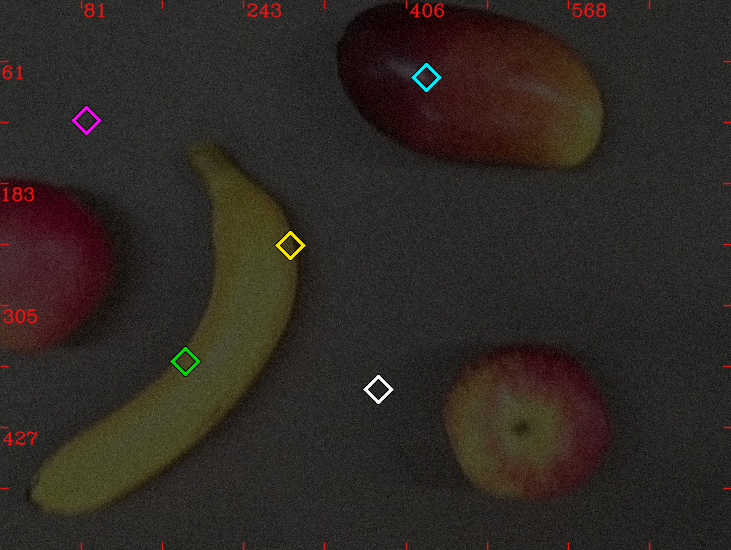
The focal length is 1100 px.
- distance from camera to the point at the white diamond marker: 54 cm
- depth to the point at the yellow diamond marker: 51 cm
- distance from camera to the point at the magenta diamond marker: 54 cm
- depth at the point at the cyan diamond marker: 48 cm
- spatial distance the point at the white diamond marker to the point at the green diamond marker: 10 cm
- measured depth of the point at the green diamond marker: 50 cm
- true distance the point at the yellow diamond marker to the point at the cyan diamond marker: 10 cm
